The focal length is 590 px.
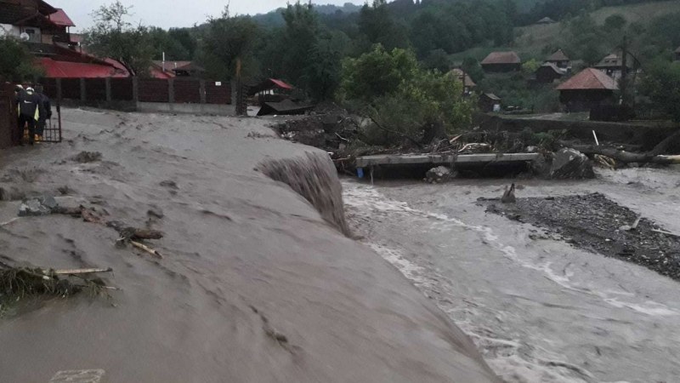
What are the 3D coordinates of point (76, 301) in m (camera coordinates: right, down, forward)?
(-2.31, 0.96, 5.18)

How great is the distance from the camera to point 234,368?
173 inches

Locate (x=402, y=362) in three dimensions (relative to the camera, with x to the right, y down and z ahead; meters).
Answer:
(0.52, 1.43, 4.94)

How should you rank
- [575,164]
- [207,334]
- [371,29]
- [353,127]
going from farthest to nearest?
[371,29]
[353,127]
[575,164]
[207,334]

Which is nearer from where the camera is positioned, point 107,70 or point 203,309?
point 203,309

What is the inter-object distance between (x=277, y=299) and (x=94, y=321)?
5.62 ft

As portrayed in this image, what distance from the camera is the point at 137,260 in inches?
249

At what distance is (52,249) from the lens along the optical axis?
6.38 m

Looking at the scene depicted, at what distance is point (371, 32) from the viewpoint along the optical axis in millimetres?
71125

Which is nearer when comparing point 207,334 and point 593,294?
point 207,334

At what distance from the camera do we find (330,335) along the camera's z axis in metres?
5.22

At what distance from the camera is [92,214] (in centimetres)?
782

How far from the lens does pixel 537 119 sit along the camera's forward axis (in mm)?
46312

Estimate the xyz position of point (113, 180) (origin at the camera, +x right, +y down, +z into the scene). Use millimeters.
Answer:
(-3987, -202, 10430)

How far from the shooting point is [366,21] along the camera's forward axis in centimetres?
7144

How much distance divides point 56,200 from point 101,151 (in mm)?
5667

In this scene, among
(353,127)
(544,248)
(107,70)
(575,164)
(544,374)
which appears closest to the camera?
(544,374)

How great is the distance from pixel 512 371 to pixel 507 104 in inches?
2816

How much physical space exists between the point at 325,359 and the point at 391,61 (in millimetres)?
41347

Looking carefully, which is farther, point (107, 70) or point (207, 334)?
point (107, 70)

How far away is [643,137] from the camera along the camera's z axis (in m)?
38.4

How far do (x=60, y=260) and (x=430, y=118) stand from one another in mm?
27798

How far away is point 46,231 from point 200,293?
254 cm
